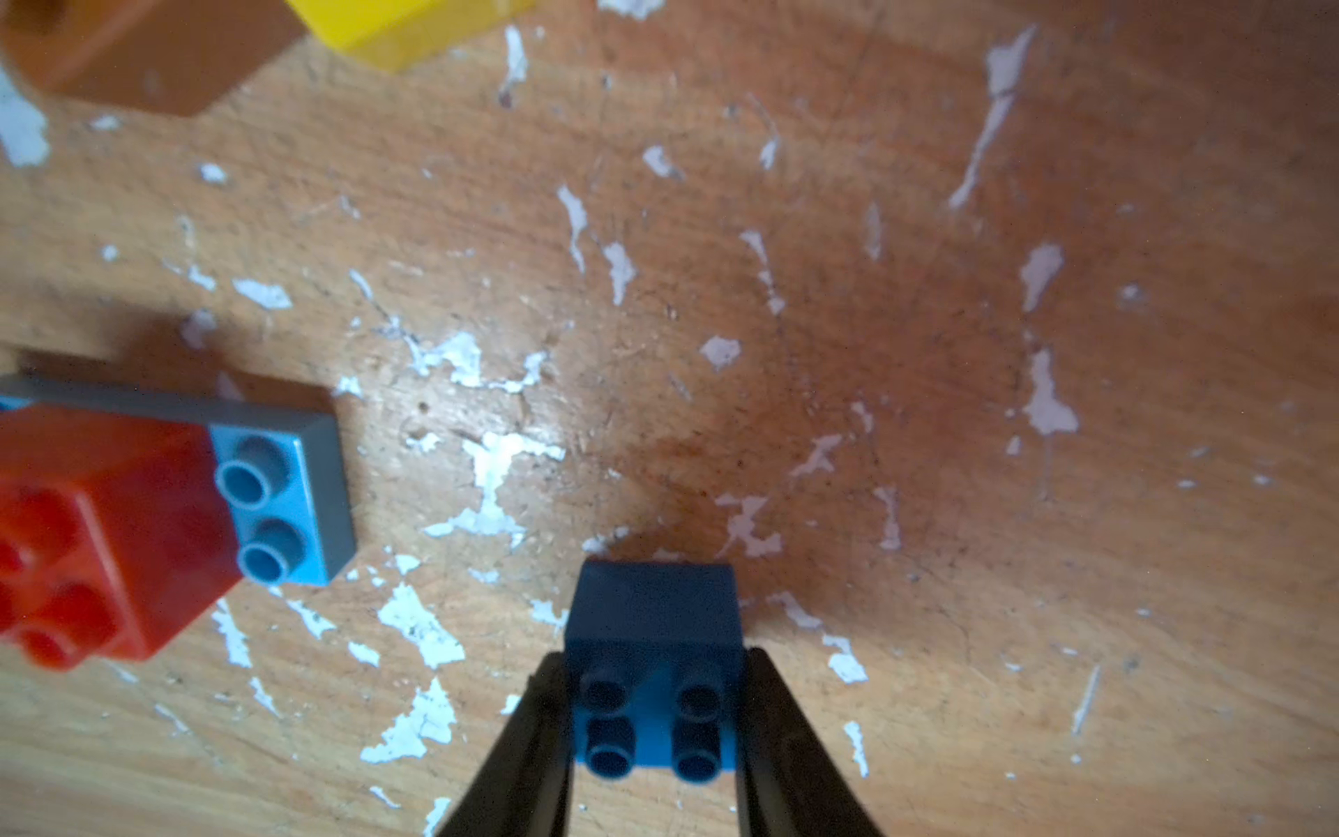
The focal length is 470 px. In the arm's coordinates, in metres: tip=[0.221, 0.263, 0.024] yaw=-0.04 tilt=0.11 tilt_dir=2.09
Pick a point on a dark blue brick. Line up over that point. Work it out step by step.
Dark blue brick: at (656, 616)
Going straight down, the gripper lands at: (658, 675)
Offset right in the image ≈ -0.001 m
Offset up in the image ≈ 0.017 m
Image right, in the arm's axes = (cos(yaw), sin(yaw)) = (cos(-0.04), sin(-0.04)) = (0.999, -0.040)
Image up, in the arm's axes = (-sin(yaw), cos(yaw)) = (0.040, 0.999)
Move = offset right × image right + offset up × image up = -0.001 × (0.999, -0.040) + 0.017 × (0.040, 0.999) = (0.000, 0.017) m
Target = tip + move = (0.221, 0.263) + (0.000, 0.017) = (0.221, 0.280) m
Length of the move = √(0.000² + 0.017²) = 0.017 m
Lined up before moving (within 0.02 m)? 0.017 < 0.02, so yes
